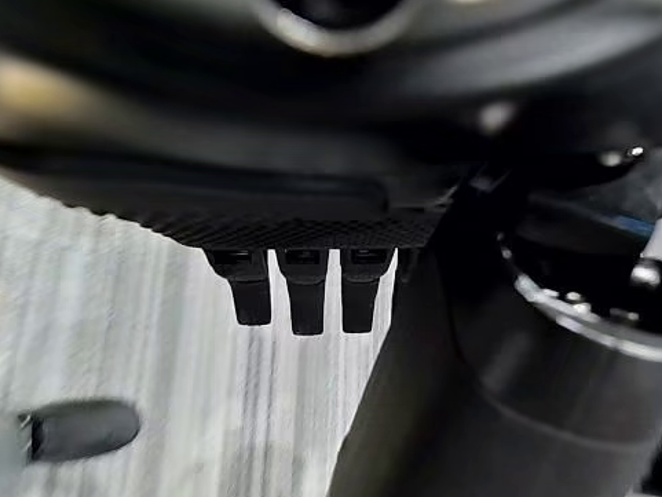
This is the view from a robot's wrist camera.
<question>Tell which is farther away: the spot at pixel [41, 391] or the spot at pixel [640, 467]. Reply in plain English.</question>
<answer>The spot at pixel [41, 391] sits farther back.</answer>
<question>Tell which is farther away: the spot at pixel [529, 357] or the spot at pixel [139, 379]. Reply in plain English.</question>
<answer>The spot at pixel [139, 379] sits farther back.</answer>
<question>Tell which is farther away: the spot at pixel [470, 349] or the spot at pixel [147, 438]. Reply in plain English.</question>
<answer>The spot at pixel [147, 438] sits farther back.</answer>
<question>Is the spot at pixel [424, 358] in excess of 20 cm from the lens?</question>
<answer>No.</answer>
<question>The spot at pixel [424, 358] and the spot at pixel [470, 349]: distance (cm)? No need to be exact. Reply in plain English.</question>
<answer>Straight line: 1 cm.</answer>
